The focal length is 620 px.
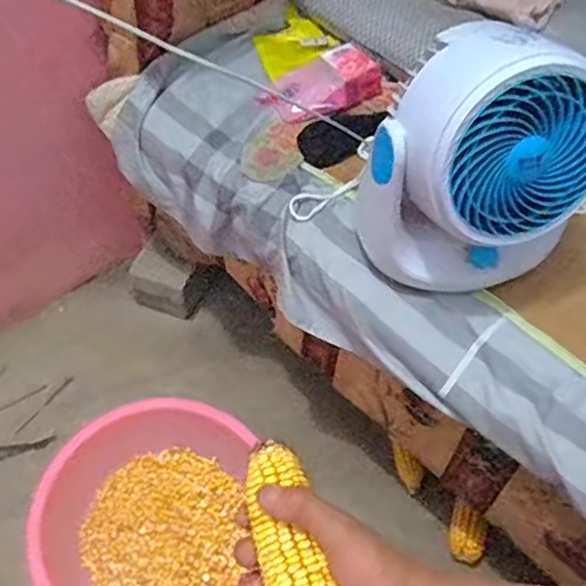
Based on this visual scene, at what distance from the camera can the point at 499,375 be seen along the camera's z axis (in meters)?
0.682

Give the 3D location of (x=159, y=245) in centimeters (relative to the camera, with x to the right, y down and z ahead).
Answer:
(-23.8, -8.5, 109.8)

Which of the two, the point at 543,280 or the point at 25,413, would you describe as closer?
the point at 543,280

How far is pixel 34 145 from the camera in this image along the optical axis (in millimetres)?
1051

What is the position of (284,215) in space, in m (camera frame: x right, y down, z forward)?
(-0.012, -0.098, 0.797)

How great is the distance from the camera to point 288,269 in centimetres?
79.4

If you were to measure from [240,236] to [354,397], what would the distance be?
10.63 inches

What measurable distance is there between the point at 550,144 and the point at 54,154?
2.686 ft

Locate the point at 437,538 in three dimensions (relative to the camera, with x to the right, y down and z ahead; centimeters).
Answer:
(20.8, 35.6, 91.4)

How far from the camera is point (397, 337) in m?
0.713

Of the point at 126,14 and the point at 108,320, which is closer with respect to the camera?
the point at 126,14

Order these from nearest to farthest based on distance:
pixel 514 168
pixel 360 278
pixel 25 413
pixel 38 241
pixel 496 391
pixel 514 168 → pixel 496 391 → pixel 360 278 → pixel 25 413 → pixel 38 241

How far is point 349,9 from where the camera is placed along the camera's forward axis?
1.020 meters

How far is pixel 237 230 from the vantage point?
2.764 ft

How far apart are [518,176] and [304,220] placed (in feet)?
0.905

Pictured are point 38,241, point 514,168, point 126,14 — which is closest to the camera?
point 514,168

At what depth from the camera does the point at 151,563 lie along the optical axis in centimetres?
87.8

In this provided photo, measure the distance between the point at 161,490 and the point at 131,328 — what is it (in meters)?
0.319

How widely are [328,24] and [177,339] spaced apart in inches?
23.59

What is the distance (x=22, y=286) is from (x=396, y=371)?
2.542ft

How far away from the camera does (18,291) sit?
1.159 meters

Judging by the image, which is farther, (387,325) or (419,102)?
(387,325)

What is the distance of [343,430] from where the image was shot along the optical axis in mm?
1035
